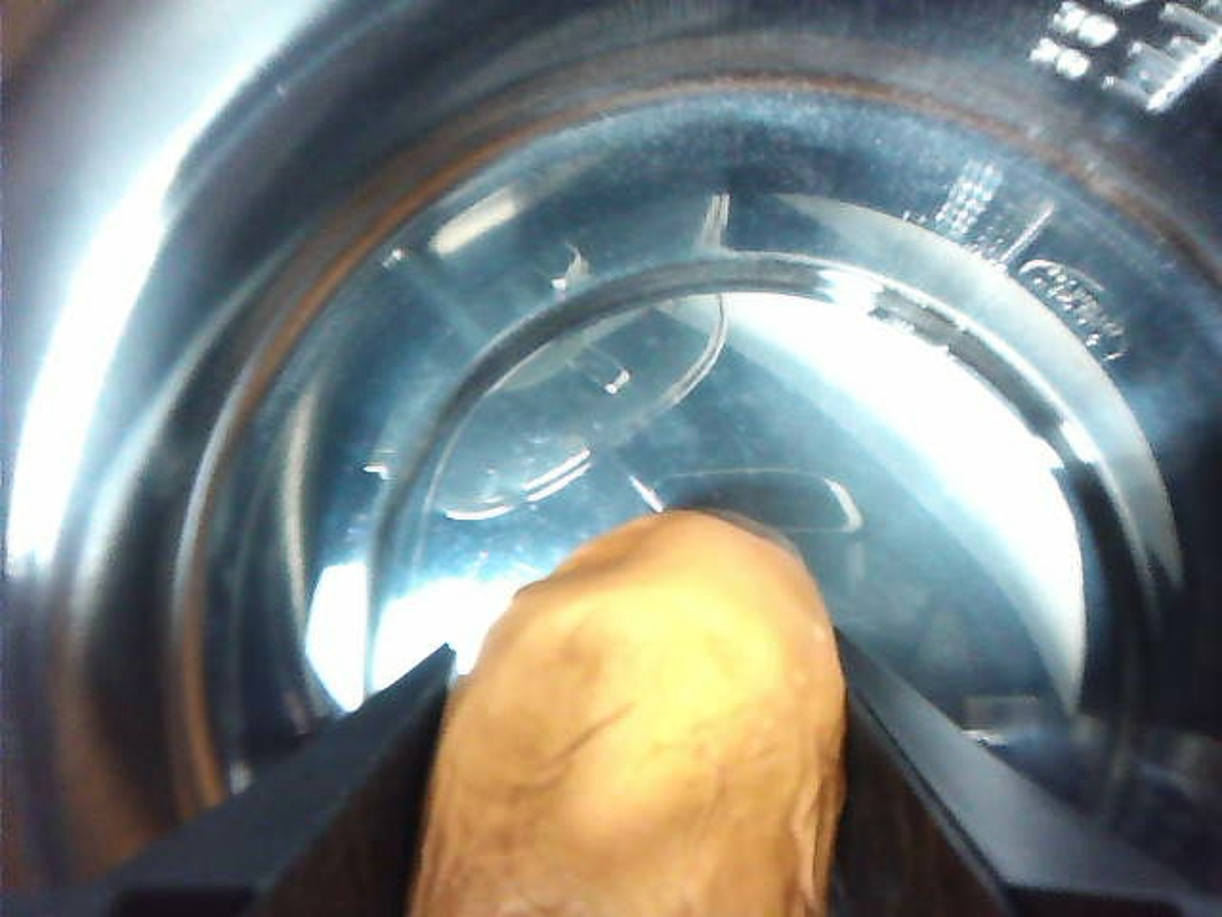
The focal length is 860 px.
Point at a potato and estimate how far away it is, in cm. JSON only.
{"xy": [638, 765], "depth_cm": 8.3}
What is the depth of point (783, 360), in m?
0.150
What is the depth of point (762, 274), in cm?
14.7
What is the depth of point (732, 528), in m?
0.102
